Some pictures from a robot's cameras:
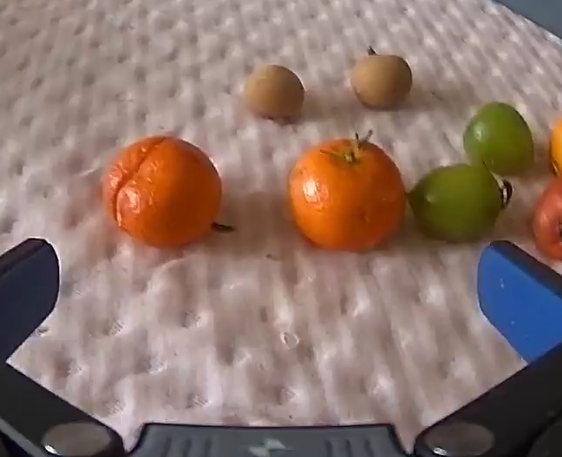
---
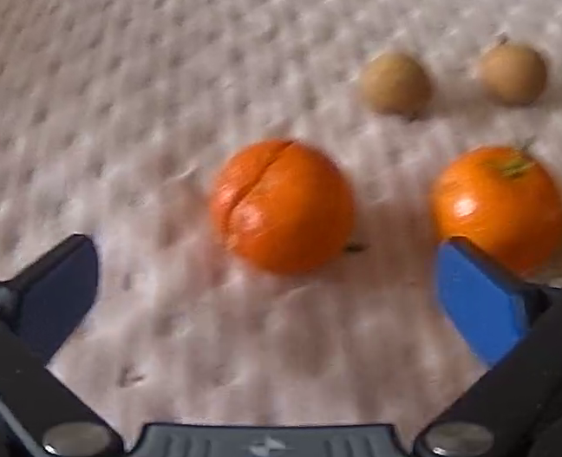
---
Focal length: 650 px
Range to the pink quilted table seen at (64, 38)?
approximately 26 centimeters
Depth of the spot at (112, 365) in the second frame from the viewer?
approximately 17 centimeters
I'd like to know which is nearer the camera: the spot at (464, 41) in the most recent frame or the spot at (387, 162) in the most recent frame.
the spot at (387, 162) in the most recent frame
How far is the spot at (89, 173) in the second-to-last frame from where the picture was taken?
approximately 24 centimeters
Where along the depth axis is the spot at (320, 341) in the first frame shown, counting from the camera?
approximately 20 centimeters
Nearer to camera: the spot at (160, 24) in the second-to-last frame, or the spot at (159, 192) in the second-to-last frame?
the spot at (159, 192) in the second-to-last frame
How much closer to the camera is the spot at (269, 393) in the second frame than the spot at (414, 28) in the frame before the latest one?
16 centimeters
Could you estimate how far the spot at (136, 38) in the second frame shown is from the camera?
approximately 25 centimeters
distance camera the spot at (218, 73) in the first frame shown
approximately 29 centimeters
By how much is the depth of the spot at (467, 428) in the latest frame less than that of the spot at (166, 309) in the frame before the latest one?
14 centimeters
